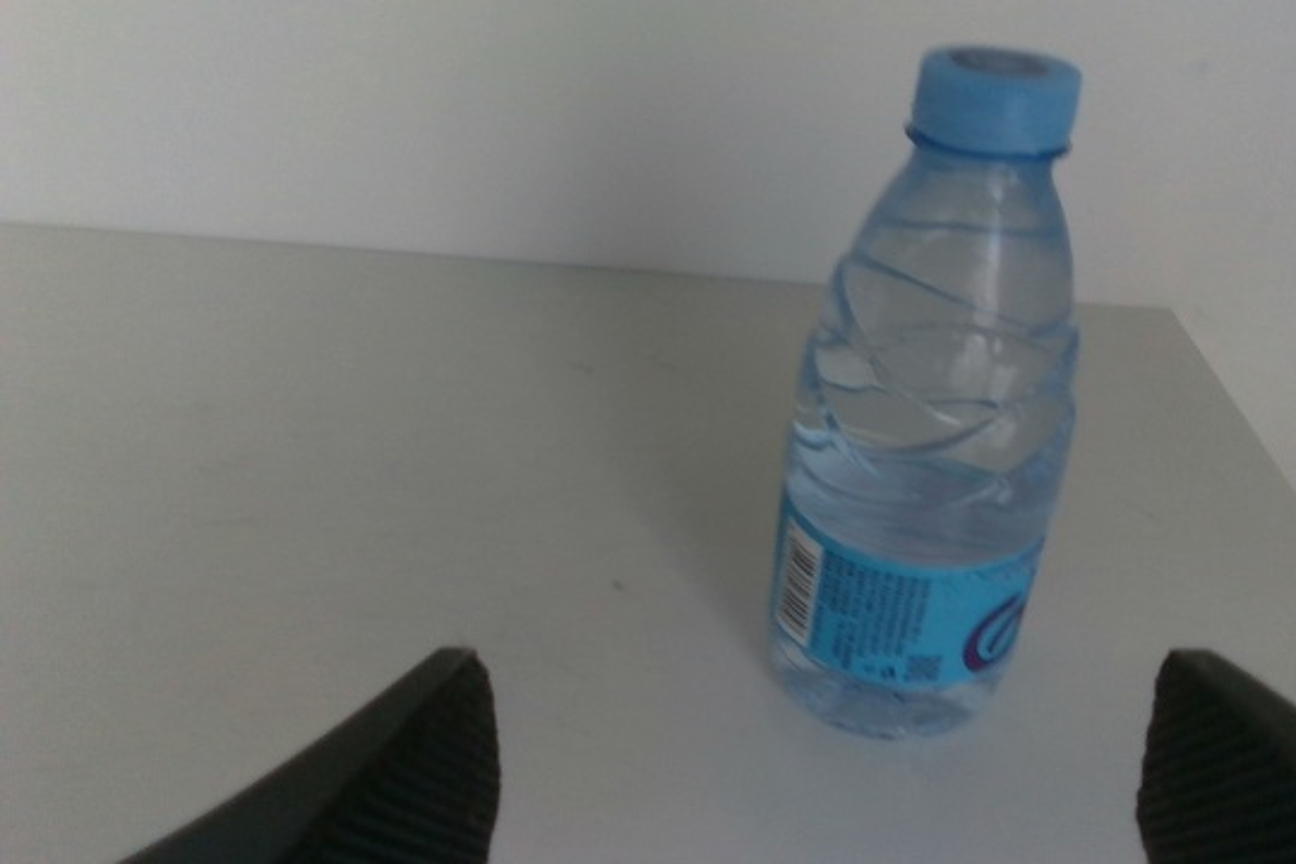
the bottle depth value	8.7 inches
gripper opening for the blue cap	1.2 inches
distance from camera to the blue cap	7.8 inches
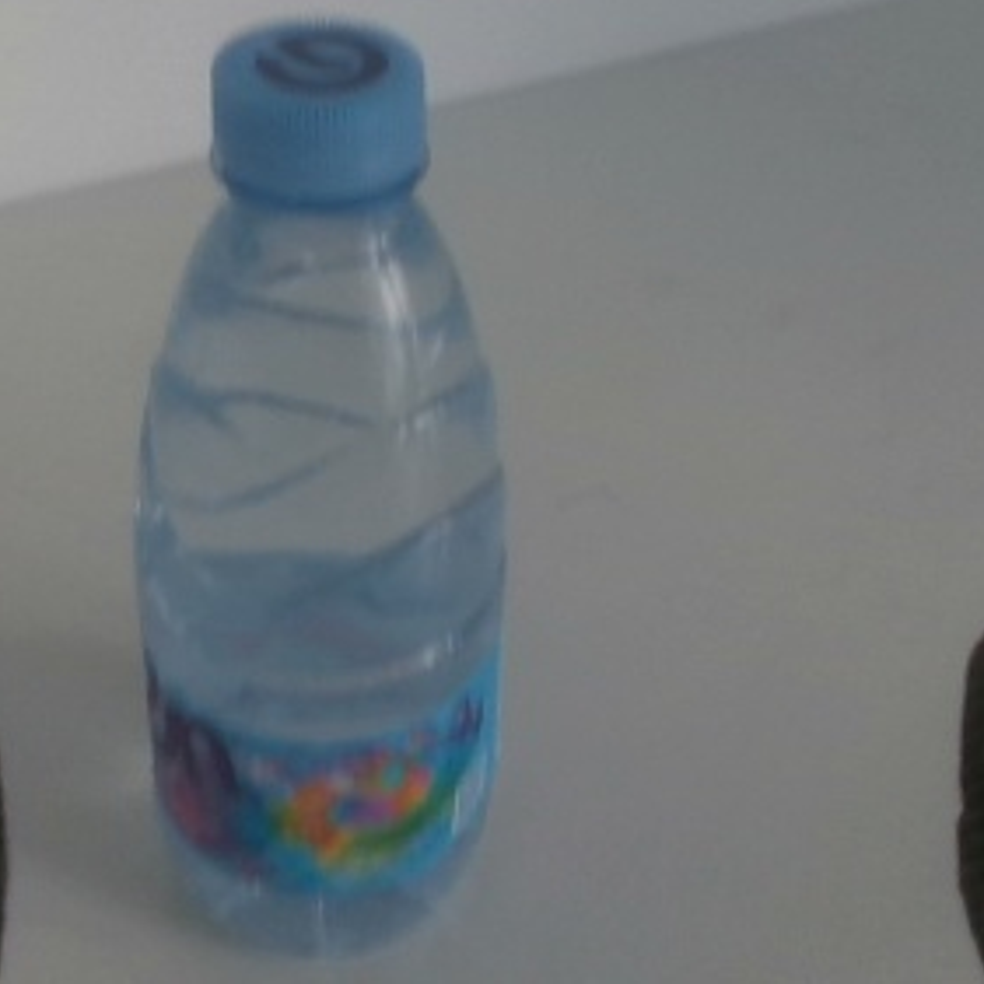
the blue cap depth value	8.9 inches
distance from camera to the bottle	11.0 inches
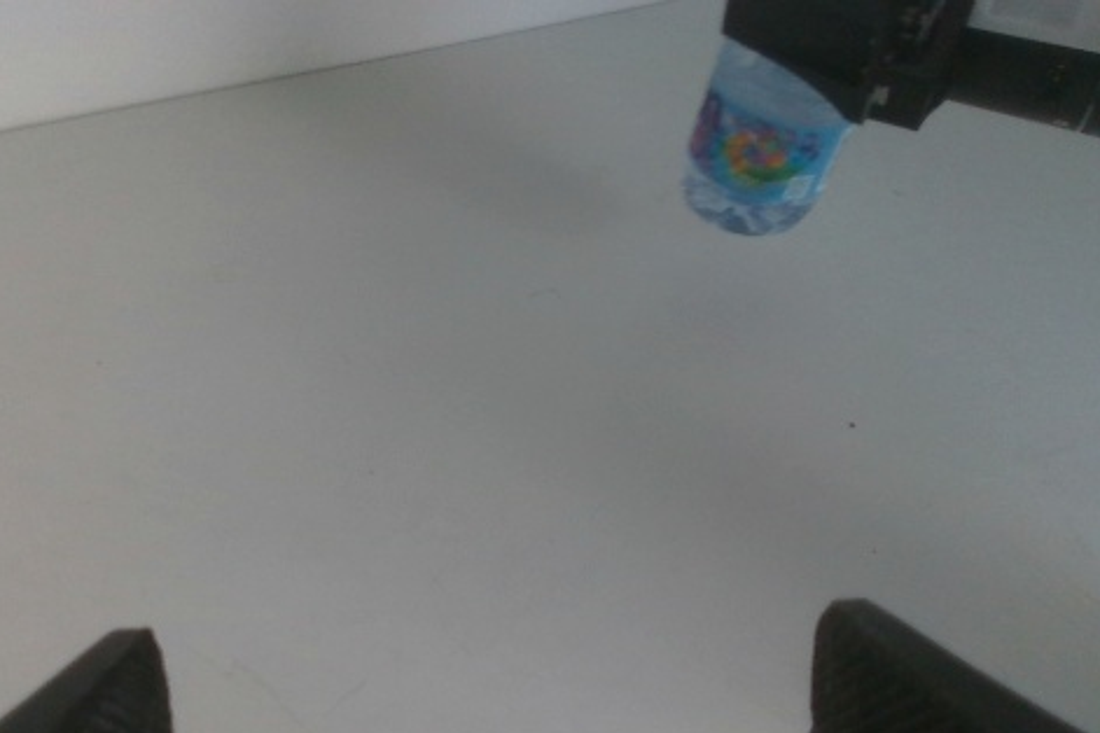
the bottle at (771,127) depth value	16.6 inches
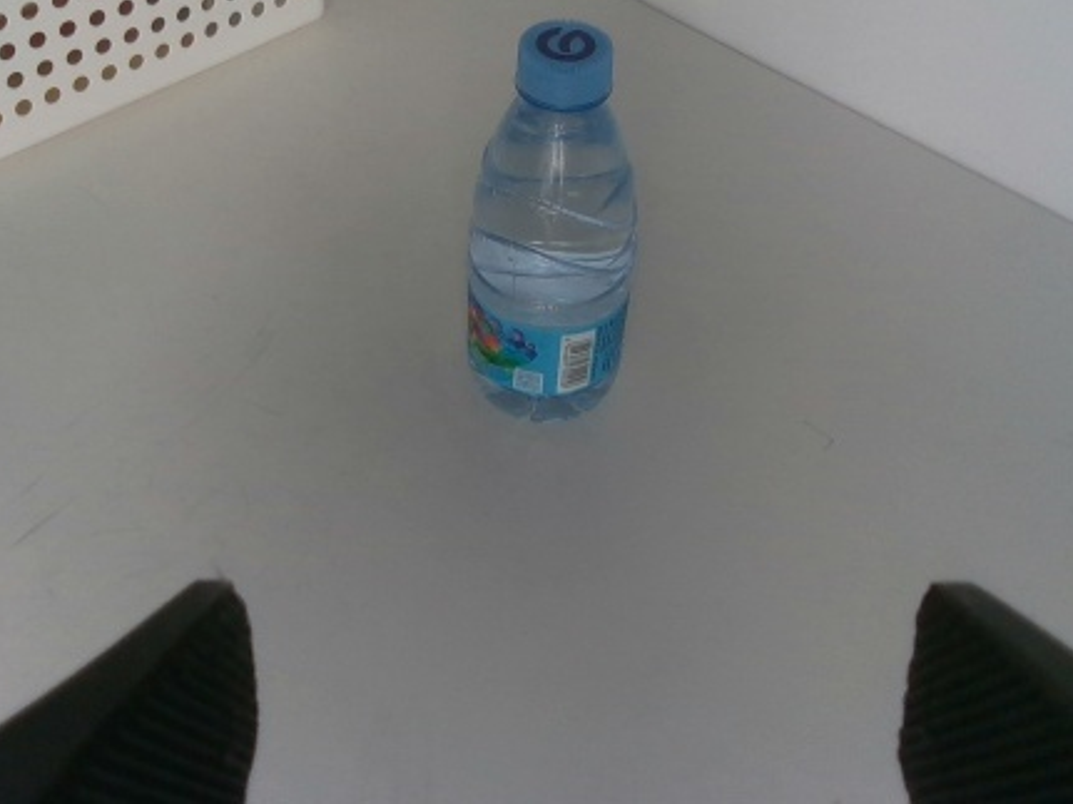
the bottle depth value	15.8 inches
